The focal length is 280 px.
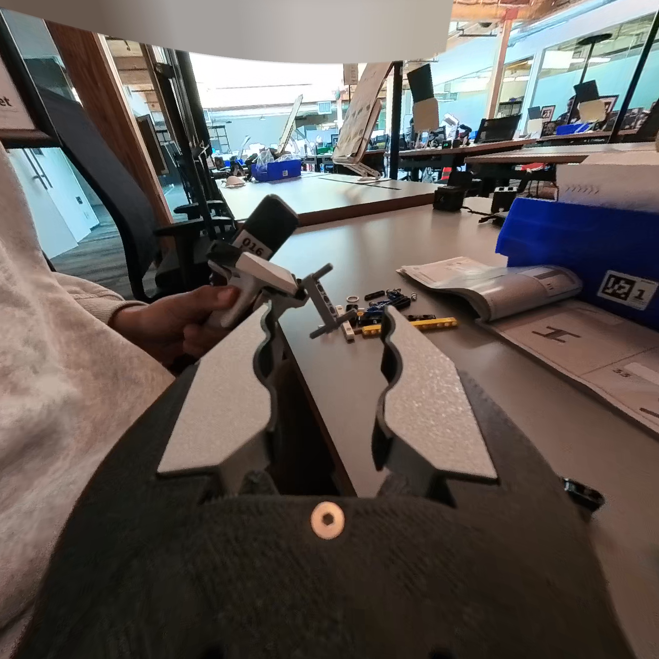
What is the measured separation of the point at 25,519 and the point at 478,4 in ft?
26.41

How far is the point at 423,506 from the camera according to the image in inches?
2.04

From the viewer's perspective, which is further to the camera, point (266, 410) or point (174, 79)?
point (174, 79)

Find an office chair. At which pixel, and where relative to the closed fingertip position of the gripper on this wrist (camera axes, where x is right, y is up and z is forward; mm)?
(117, 199), offset (-691, 409, 750)

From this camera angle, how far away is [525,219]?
34.2 centimetres

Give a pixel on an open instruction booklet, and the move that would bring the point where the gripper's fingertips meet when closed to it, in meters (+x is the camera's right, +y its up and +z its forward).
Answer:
[499, 289], offset (0.181, 0.028, 0.141)

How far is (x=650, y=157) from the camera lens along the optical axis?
250 millimetres

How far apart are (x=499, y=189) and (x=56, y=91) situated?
6.08 metres

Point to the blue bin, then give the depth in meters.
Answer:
[577, 249], 0.303 meters

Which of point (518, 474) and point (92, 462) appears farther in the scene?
point (92, 462)

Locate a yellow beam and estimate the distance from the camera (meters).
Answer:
[428,322], 0.299 meters

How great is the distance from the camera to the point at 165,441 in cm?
6.7

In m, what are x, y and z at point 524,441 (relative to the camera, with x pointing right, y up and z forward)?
(0.048, -0.028, 0.068)

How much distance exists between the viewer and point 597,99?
316.5cm

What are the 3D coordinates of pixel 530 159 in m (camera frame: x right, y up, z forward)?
(1.254, 1.065, 1.729)

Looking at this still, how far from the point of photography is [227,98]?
473.9 cm

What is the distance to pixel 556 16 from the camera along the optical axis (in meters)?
4.78

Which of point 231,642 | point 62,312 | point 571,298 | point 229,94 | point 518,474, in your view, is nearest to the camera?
point 231,642

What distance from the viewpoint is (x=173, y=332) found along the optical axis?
0.25 m

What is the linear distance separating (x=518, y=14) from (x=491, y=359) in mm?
8091

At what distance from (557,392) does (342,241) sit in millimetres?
496

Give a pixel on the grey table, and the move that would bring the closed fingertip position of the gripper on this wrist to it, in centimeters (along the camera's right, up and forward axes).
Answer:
(356,374), offset (2.5, -5.6, 10.0)
